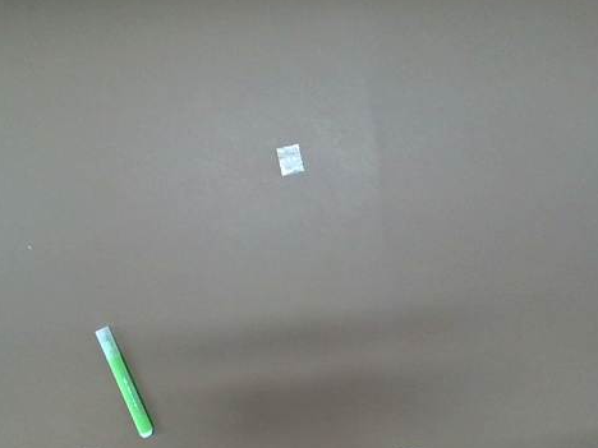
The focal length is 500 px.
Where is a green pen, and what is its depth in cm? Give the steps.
Position in the image: (107, 343)
Edge pixels: (101, 328), (149, 436)
Apparent size = sqrt((149 - 101)**2 + (436 - 328)**2) = 118 px
Physical size ~ 13.3 cm
Distance = focal length * physical size / apparent size = 500 * 13.3 / 118 = 56.4 cm
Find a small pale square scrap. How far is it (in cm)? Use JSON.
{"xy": [289, 156], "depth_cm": 52.3}
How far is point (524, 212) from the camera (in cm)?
51.8
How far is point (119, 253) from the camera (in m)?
0.542
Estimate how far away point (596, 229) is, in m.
0.516
